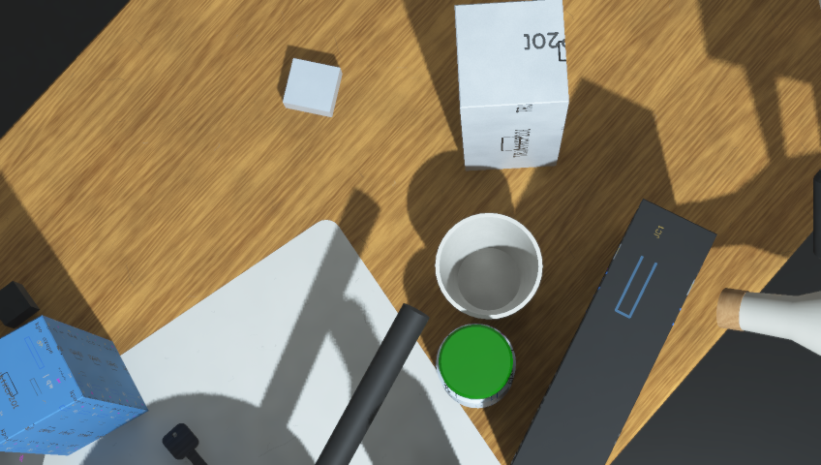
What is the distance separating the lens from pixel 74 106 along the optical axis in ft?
4.326

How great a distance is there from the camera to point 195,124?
1.311 m

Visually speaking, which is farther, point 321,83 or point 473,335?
point 321,83

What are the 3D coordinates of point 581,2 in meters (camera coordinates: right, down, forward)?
(0.143, -0.192, 1.310)

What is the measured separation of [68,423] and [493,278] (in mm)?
358

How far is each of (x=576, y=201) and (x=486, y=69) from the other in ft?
0.783

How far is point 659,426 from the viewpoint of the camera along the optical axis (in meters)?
2.116

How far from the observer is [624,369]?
1110 millimetres

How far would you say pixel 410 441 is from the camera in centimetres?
126.0

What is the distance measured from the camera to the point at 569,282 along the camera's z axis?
127.4 cm

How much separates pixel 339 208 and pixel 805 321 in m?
0.392

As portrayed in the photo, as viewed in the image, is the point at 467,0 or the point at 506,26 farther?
the point at 467,0

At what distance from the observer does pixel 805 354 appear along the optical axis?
2121 mm

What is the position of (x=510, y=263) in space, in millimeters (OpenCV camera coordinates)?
(81, 25, 1275)

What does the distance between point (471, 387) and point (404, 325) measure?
0.077 meters

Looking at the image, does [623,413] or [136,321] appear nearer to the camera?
[623,413]

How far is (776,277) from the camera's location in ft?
7.018
